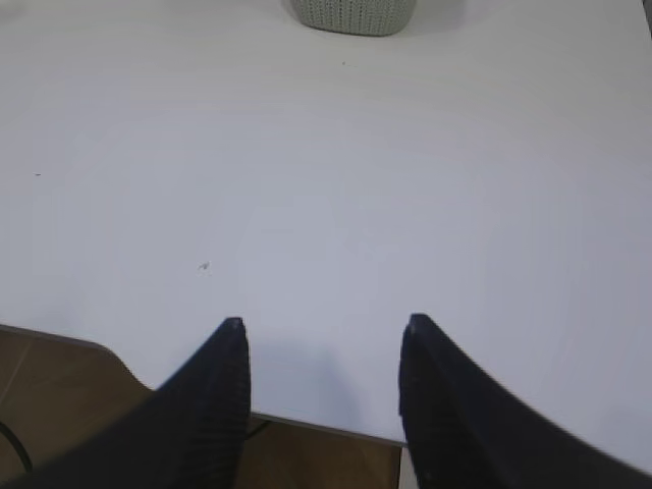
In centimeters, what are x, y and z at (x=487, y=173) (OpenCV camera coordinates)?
(13.9, -4.4, 43.6)

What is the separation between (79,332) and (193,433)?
1.076 ft

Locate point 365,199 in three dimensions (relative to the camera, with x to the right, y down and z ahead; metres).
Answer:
(0.032, -0.021, 0.421)

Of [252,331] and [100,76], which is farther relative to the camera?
[100,76]

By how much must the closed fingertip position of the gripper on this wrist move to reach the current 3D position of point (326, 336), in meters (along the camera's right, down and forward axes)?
(0.000, 0.055, 0.236)

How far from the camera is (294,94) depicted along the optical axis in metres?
0.488

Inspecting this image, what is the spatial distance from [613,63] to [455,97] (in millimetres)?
172

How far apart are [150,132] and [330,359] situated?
266 mm

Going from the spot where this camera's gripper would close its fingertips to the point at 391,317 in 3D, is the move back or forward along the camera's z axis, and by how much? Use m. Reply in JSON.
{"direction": "forward", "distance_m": 0.243}

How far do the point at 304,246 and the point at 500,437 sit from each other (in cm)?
32.9

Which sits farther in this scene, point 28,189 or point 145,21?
point 145,21

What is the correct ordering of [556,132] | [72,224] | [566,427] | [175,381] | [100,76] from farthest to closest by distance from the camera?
[100,76], [556,132], [72,224], [566,427], [175,381]

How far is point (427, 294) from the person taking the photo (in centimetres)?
37.4

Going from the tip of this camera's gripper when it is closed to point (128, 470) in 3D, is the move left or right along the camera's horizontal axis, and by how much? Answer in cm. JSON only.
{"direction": "left", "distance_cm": 2.4}

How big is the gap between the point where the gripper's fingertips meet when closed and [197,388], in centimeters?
4.2

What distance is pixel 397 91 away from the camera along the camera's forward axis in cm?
49.0

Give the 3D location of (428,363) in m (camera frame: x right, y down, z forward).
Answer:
(0.019, 0.026, 0.094)

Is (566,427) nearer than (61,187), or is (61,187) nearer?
(566,427)

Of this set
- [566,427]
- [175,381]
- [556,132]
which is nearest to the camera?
[175,381]

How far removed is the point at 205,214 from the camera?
41.2 cm

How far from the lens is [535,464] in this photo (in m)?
0.064

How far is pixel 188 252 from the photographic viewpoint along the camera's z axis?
39.3 centimetres

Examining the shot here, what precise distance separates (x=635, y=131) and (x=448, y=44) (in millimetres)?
198

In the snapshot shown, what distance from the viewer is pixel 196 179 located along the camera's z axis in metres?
0.431

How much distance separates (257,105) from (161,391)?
0.421 m

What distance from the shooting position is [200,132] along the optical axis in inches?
18.10

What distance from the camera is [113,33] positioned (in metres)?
0.534
